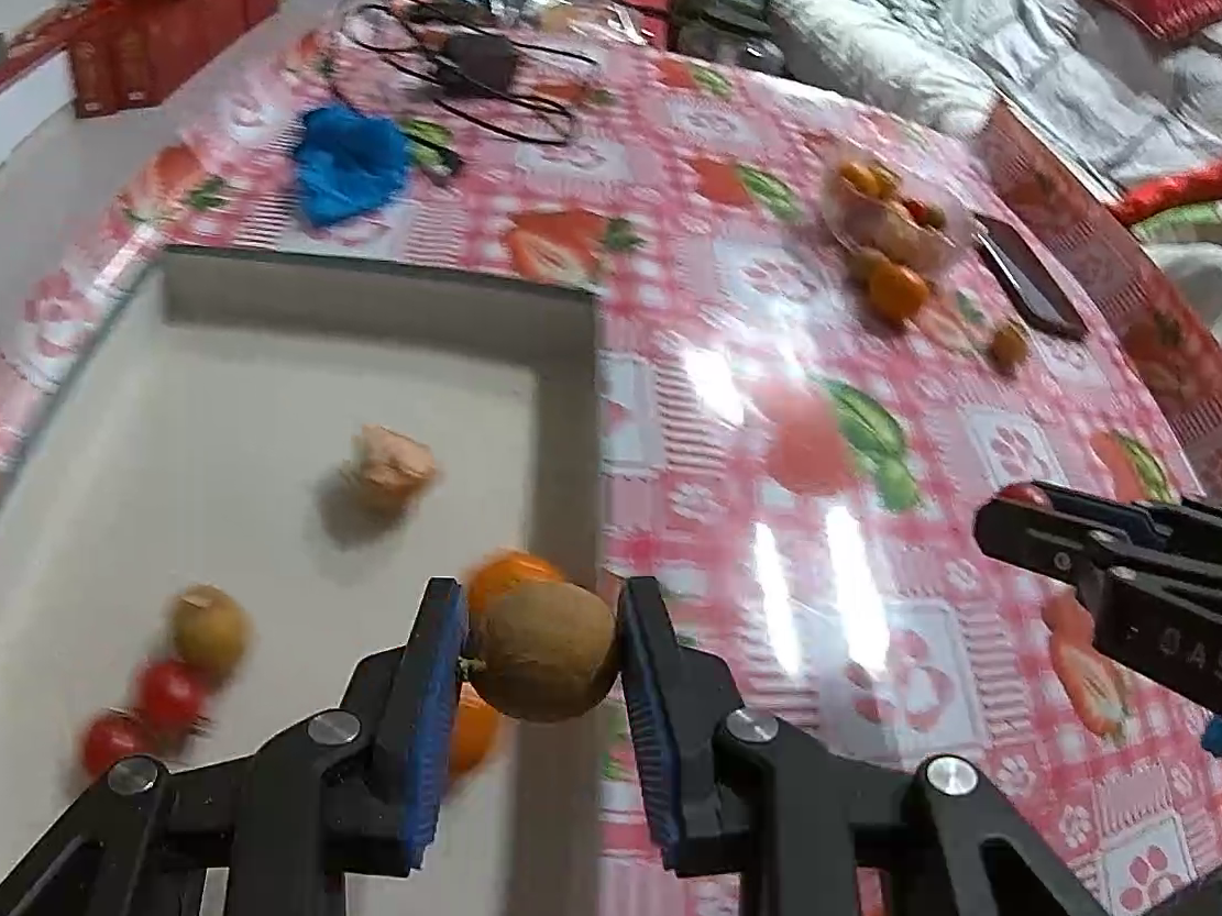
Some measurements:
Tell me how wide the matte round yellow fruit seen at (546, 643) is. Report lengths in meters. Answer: 0.023
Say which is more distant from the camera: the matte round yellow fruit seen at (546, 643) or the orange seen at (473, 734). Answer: orange
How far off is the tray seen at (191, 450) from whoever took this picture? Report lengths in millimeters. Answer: 242
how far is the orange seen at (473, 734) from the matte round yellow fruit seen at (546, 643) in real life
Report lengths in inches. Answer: 3.1
